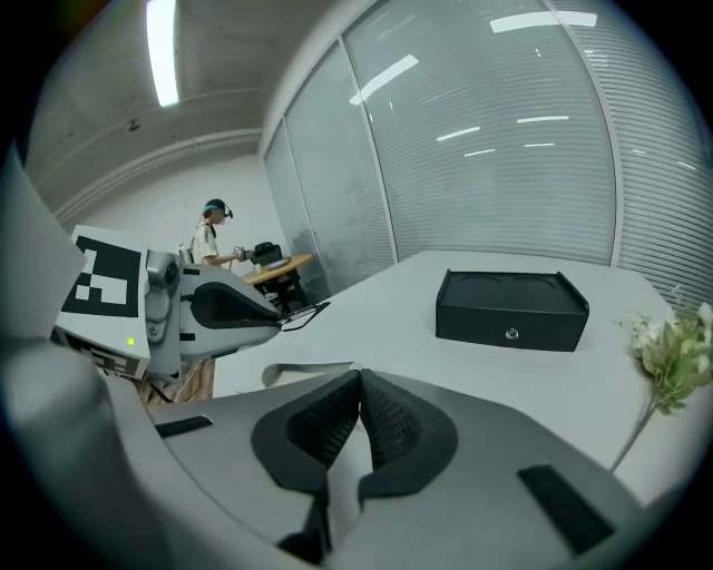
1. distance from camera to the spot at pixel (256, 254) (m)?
2.433 m or so.
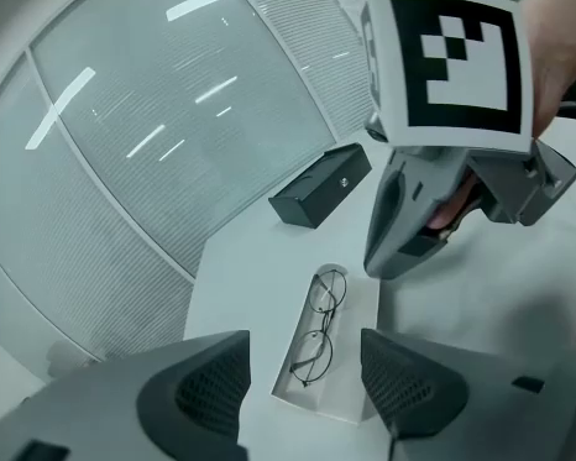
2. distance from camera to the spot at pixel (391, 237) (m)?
0.113 m or so.
